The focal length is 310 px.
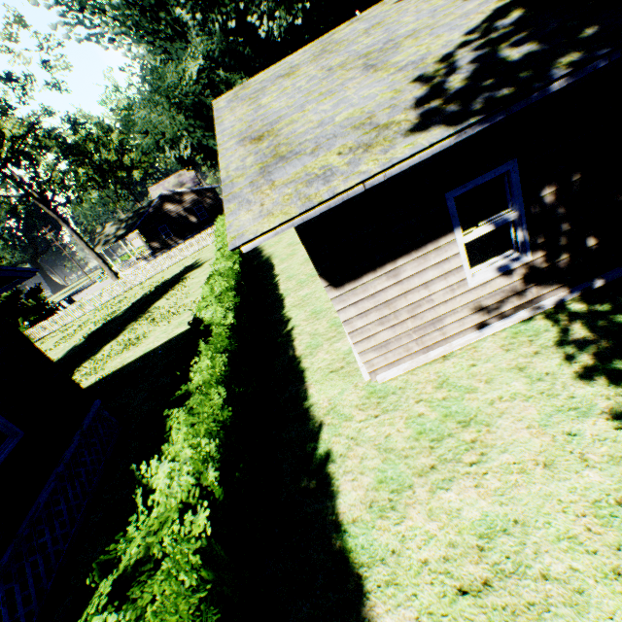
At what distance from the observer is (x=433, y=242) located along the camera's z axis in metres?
4.64

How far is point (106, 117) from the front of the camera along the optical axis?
50.4 meters

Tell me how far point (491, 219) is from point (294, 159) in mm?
7271

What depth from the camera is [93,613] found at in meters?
2.64

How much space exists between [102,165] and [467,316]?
62.9 metres

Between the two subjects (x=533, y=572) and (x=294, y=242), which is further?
(x=294, y=242)

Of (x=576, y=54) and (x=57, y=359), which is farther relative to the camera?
(x=57, y=359)

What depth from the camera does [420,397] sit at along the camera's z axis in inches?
199

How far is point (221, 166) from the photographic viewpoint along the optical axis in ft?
15.2

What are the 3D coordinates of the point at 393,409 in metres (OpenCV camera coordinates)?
(1.35, 1.62, 5.12)

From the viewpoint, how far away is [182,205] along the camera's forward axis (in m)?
37.9

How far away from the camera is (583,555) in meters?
2.86

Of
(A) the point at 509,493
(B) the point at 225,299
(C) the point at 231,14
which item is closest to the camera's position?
(A) the point at 509,493

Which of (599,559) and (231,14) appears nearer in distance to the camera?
(599,559)

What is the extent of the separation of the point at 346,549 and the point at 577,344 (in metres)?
4.32

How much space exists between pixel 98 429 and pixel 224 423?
6379 mm

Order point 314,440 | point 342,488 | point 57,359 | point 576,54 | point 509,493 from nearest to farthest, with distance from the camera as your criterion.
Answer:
point 576,54, point 509,493, point 342,488, point 314,440, point 57,359

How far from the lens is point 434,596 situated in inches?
121

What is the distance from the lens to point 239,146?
193 inches

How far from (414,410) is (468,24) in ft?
18.3

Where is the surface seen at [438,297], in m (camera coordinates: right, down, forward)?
(2.08, -0.21, 5.07)

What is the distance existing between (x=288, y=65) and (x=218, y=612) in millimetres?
9328

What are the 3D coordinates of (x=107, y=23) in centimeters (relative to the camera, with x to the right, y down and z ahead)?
(-973, -1373, 1487)
